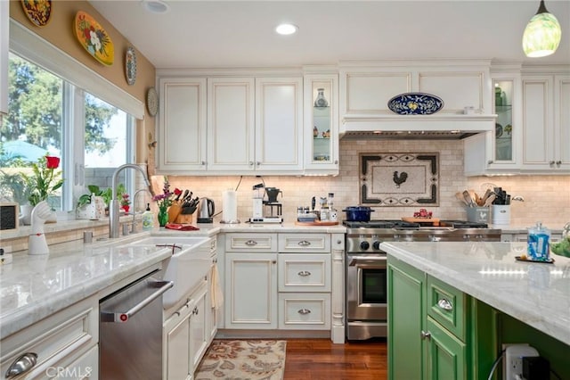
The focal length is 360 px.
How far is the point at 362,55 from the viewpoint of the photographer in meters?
3.14

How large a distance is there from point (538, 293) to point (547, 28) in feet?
3.79

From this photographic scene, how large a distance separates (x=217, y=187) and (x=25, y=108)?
6.45 feet

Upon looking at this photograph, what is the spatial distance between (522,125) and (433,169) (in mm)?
863

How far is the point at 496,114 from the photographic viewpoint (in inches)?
130

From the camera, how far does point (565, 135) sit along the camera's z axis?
333 centimetres

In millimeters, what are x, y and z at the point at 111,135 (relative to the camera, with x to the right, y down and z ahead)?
(-1334, -422, 2738)

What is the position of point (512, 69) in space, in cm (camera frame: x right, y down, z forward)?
(211, -112, 330)

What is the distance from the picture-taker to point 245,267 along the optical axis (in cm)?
303

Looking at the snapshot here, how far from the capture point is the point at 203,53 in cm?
310

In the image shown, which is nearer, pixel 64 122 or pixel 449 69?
pixel 64 122

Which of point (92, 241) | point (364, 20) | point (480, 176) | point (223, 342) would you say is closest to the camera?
point (92, 241)

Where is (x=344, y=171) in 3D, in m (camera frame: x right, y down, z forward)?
(0.61, -0.19, 3.67)

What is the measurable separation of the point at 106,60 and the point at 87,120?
0.44 m

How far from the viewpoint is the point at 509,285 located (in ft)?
3.36

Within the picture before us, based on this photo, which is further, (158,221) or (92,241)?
(158,221)

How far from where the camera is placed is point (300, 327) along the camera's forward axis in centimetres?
301

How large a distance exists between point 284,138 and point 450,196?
1.82 m

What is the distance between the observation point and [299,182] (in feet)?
12.0

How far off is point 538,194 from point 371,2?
2749 mm

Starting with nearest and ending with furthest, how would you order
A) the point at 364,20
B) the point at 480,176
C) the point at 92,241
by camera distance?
the point at 92,241 < the point at 364,20 < the point at 480,176

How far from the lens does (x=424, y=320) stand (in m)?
1.49
